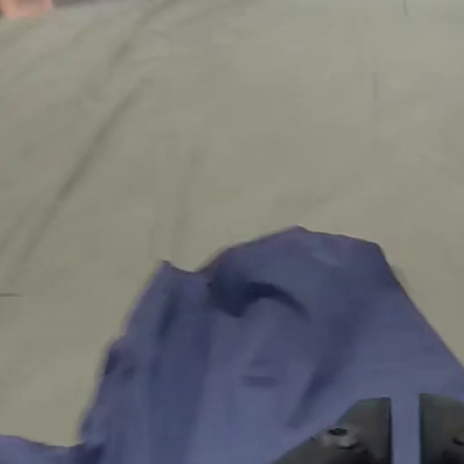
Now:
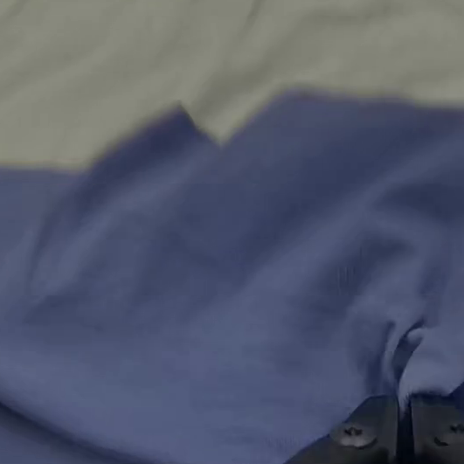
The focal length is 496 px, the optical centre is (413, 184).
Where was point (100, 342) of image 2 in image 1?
out of view
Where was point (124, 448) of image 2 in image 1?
out of view
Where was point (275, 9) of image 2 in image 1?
out of view
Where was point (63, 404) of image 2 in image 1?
out of view
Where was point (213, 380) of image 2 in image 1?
out of view
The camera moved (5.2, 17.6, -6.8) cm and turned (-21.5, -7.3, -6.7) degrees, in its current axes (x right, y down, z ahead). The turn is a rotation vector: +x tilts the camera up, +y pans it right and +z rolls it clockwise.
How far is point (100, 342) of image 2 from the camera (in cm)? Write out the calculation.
Match in image 1: out of view, so can't triangulate
Estimated depth ≈ 17.0 cm
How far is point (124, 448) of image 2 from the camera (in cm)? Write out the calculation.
Match in image 1: out of view, so can't triangulate
Estimated depth ≈ 14.6 cm
